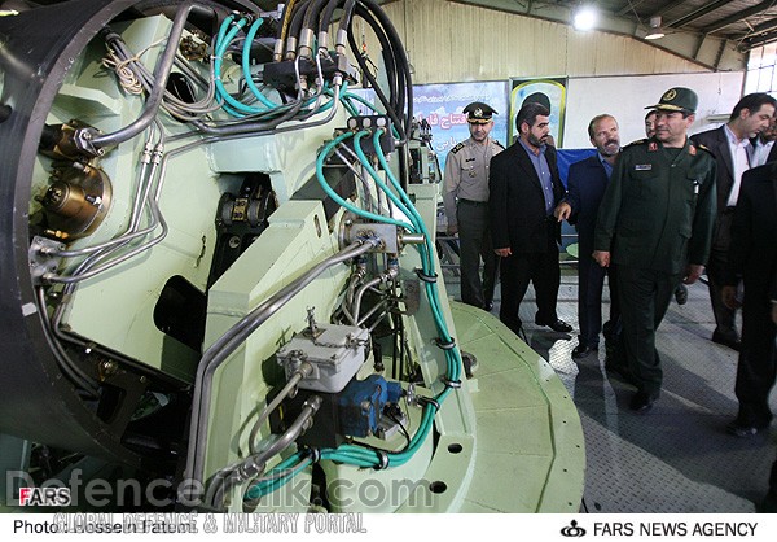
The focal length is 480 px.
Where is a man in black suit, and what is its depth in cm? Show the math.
Position in the image: (756, 297)
Opposite edges: (749, 435), (756, 167)
Span in the image = √((756 - 749)² + (435 - 167)²) = 268 px
True span ≈ 137.2 cm
Distance from the camera = focal length × true span / span in the image = 480 × 137.2 / 268 = 245.7 cm
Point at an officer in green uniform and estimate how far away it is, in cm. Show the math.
Position in the image: (655, 232)
Opposite edges: (632, 409), (676, 87)
Span in the image = √((676 - 632)² + (409 - 87)²) = 325 px
True span ≈ 181.6 cm
Distance from the camera = focal length × true span / span in the image = 480 × 181.6 / 325 = 268.2 cm
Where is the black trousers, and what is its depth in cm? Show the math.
Position in the image: (756, 357)
Opposite edges: (754, 425), (758, 284)
Span in the image = √((758 - 754)² + (425 - 284)²) = 141 px
True span ≈ 72.7 cm
Distance from the camera = focal length × true span / span in the image = 480 × 72.7 / 141 = 247.5 cm
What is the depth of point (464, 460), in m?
2.07
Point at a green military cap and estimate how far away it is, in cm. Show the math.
Position in the image: (677, 100)
Opposite edges: (645, 108), (698, 97)
Span in the image = √((698 - 645)² + (108 - 97)²) = 54 px
True span ≈ 29.1 cm
Distance from the camera = focal length × true span / span in the image = 480 × 29.1 / 54 = 258.7 cm
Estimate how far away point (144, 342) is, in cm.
156.3
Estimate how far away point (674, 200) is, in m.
2.60
